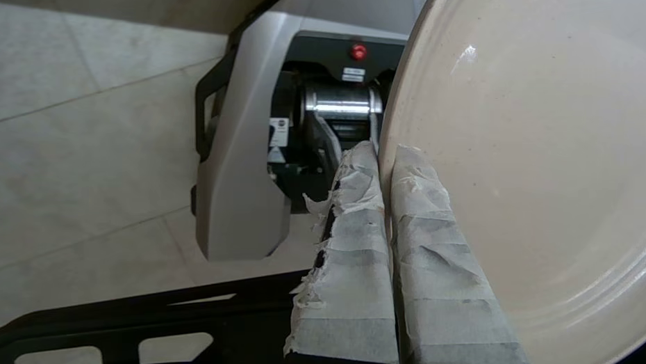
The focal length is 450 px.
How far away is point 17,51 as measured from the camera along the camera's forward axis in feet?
3.066

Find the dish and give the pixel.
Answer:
(587,139)

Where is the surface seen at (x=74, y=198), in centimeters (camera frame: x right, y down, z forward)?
(-58.7, 3.8, 108.9)

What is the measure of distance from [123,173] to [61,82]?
23.7 cm

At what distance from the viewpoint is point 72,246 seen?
1.137 m

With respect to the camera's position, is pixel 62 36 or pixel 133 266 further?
pixel 133 266

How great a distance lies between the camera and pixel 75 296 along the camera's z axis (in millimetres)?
1195

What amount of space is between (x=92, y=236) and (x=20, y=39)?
47.2 cm

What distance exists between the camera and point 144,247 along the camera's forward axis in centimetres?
118.9

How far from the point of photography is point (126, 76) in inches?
39.61

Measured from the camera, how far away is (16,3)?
2.960ft

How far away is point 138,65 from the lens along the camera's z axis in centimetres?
100.2

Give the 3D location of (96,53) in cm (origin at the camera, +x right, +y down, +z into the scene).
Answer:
(-47.7, -26.9, 97.2)

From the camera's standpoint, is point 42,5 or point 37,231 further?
point 37,231

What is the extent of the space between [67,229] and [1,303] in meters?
0.265

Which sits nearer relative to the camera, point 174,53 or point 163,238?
point 174,53

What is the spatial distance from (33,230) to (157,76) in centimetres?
47.9

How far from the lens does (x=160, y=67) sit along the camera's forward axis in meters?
1.015
